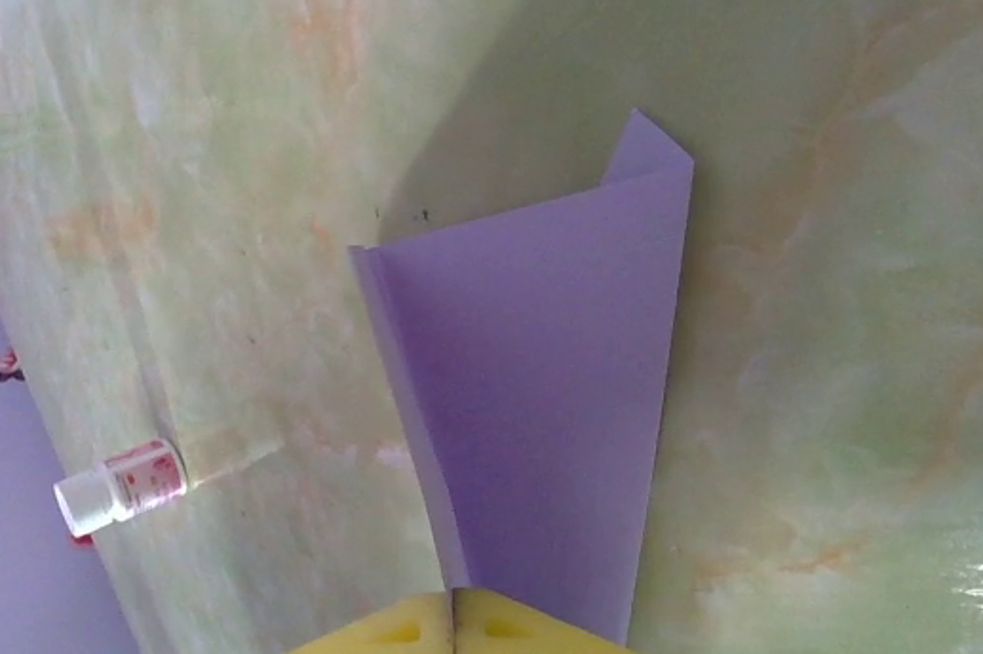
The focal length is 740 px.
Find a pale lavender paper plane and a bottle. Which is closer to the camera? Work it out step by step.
Pale lavender paper plane: pixel (523, 322), depth ≈ 12.4 cm
Bottle: pixel (135, 480), depth ≈ 33.1 cm
Compare the depths: 12.4 < 33.1
Closer: pale lavender paper plane
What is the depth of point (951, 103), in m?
0.079
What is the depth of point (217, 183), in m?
0.225
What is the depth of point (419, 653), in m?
0.075
